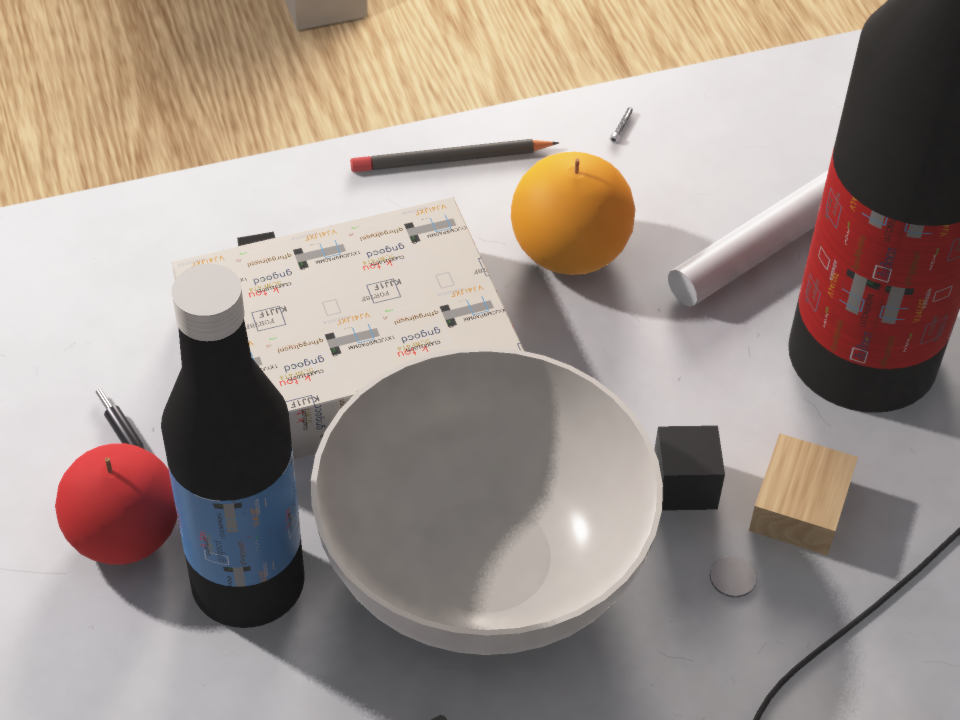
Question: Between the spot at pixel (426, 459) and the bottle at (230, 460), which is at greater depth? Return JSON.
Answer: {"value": "spot at pixel (426, 459)"}

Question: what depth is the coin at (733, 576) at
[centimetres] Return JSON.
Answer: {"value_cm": 97.6}

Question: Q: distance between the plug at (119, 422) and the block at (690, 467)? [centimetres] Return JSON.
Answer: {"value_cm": 31.7}

